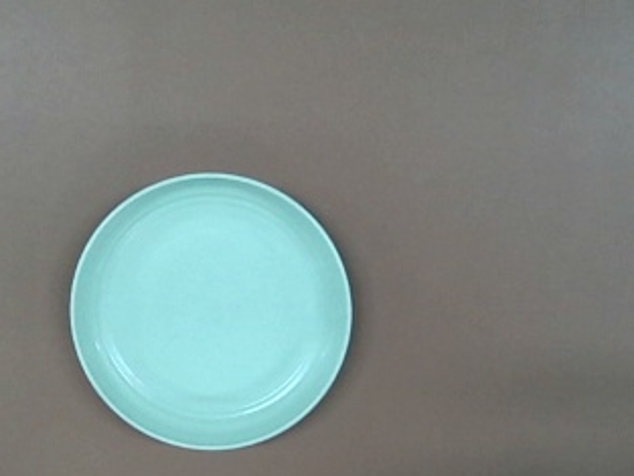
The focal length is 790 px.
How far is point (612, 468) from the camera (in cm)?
59.0
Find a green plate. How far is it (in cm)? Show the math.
Position in the image: (209, 308)
Edges: (69, 311), (353, 311)
Size in pixels = 353 − 69 = 284 px
Real size ≈ 20.1 cm
Distance from the camera = focal length × real size / size in pixels = 790 × 20.1 / 284 = 55.9 cm
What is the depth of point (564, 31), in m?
0.533
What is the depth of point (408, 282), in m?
0.569
